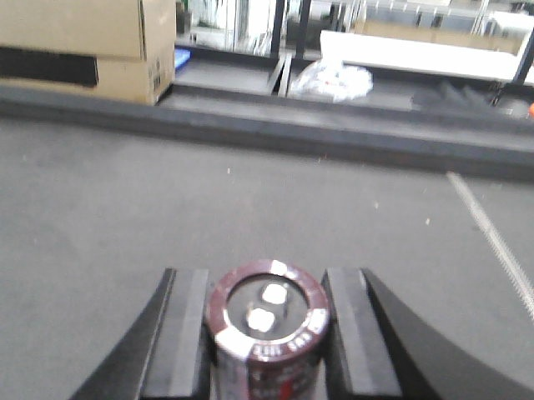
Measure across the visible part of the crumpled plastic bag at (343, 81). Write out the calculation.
Physical span ≈ 29.0 cm
Edges: (298, 75), (372, 86)
Span in the image = √((372 - 298)² + (86 - 75)²) = 75 px
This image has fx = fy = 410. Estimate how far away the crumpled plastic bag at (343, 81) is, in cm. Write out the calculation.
Depth = focal length × physical span / span in the image = 410 × 29.0 / 75 = 158.5 cm
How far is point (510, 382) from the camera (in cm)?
7.0
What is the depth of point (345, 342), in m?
0.085
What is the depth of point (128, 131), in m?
0.958
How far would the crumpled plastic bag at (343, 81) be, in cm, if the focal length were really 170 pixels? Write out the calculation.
Depth = focal length × physical span / span in the image = 170 × 29.0 / 75 = 65.7 cm
